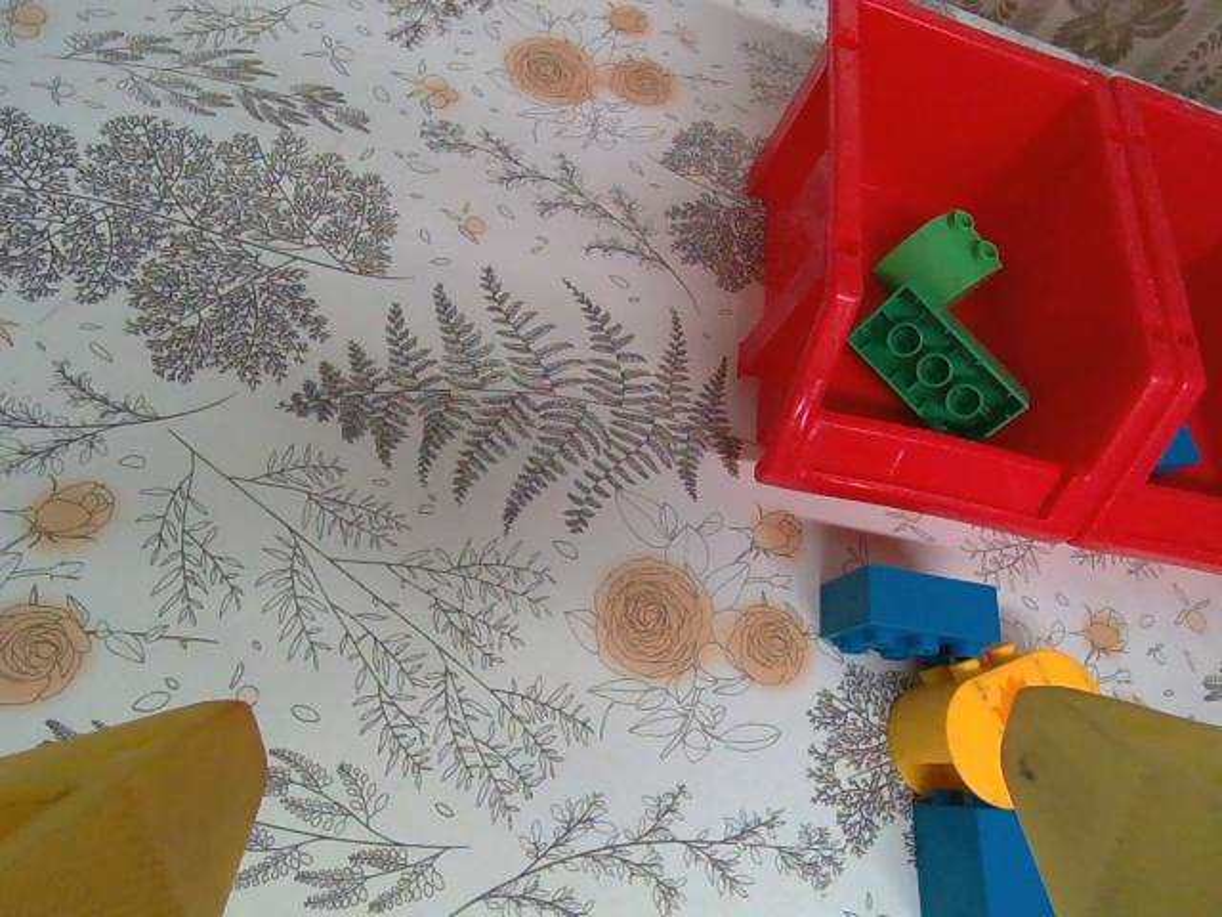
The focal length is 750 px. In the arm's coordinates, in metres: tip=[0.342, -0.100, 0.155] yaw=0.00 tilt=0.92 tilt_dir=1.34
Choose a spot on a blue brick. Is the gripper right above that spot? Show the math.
Blue brick: at (911, 612)
Spot straight below the gripper: (496, 772)
Gap right in the picture ~ 0.124 m
Gap up in the picture ~ 0.045 m
Picture right, in the arm's axes = (cos(yaw), sin(yaw)) = (cos(0.00), sin(0.00)) = (1.000, 0.000)
Picture up, in the arm's axes = (-sin(yaw), cos(yaw)) = (0.000, 1.000)
Move = gap right * picture right + gap up * picture up = 0.124 * (1.000, 0.000) + 0.045 * (0.000, 1.000) = (0.124, 0.045) m
Target = tip + move = (0.342, -0.100) + (0.124, 0.045) = (0.466, -0.055) m
Distance to move = sqrt(0.124**2 + 0.045**2) = 0.132 m
Lined up (within 0.02 m)? 0.132 >= 0.02, so no
